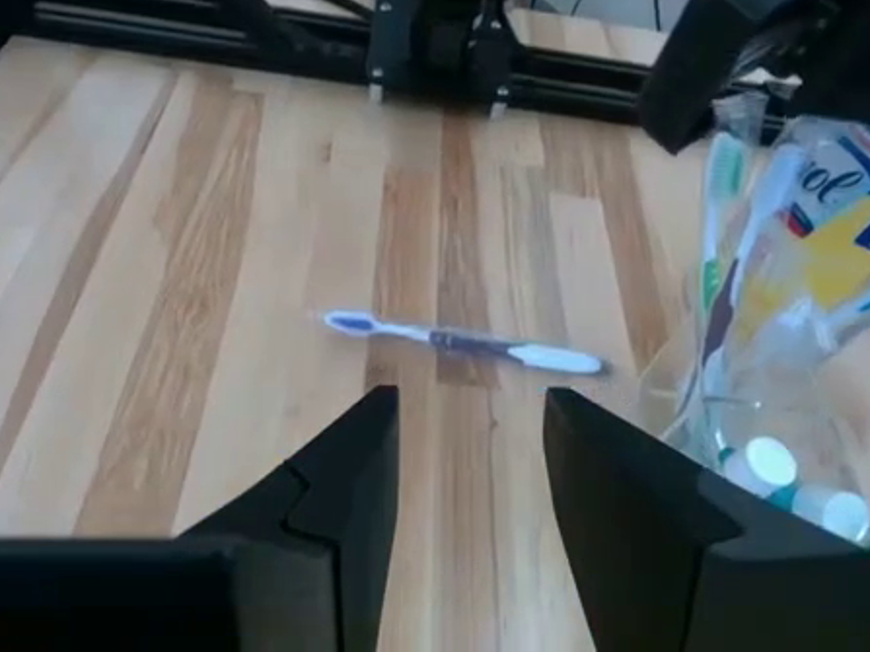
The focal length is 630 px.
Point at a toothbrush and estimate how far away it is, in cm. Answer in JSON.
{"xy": [540, 357], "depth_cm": 40.4}
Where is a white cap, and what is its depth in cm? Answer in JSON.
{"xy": [760, 468], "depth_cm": 27.2}
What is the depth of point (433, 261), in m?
0.44
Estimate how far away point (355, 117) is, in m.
0.53
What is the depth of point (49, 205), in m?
0.42
